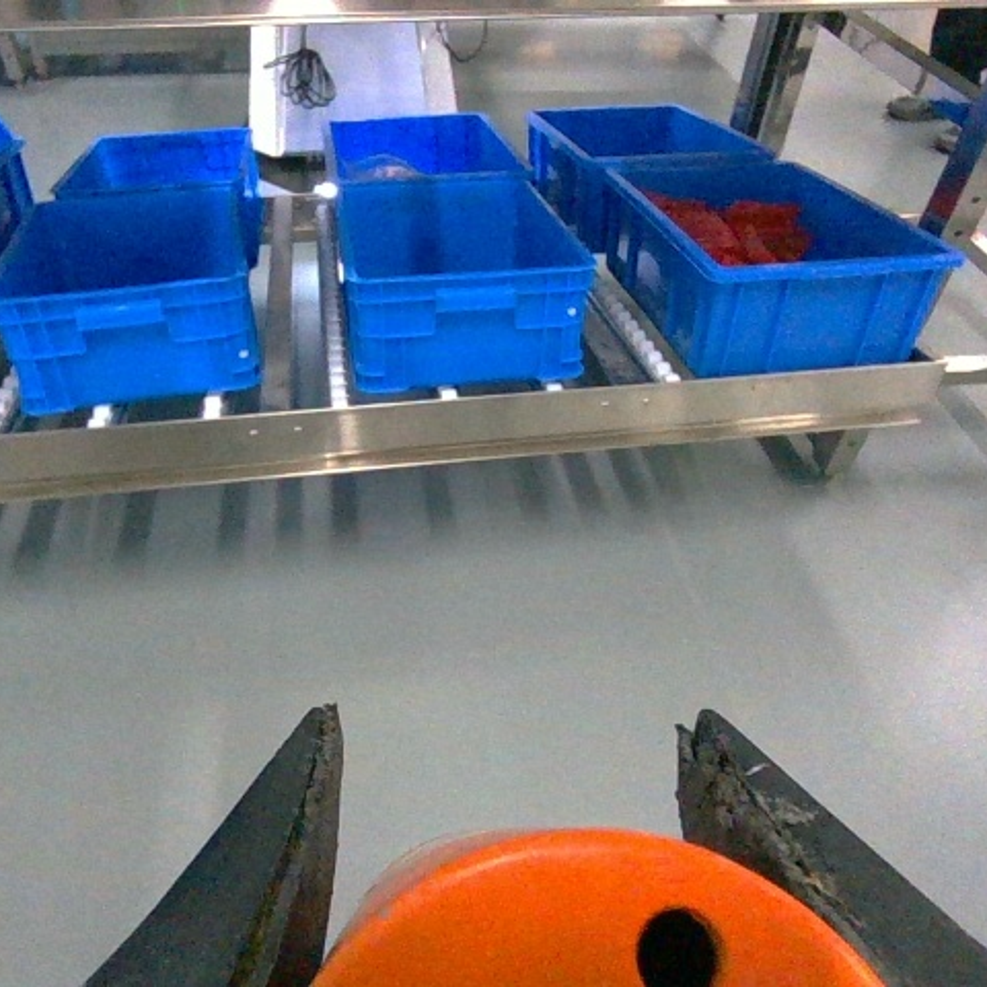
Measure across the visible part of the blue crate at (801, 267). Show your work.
Real span ≈ 52.0 cm
Endpoints: (614, 271), (961, 264)
Span in the image = sqrt((961 - 614)^2 + (271 - 264)^2) = 347 px
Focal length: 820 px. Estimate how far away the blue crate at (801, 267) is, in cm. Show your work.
Distance = focal length * real span / span in the image = 820 * 52.0 / 347 = 122.9 cm
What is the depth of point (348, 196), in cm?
134.5
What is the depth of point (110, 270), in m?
1.390
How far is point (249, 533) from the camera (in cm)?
140.4
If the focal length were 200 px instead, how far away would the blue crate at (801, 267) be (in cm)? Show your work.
Distance = focal length * real span / span in the image = 200 * 52.0 / 347 = 30.0 cm
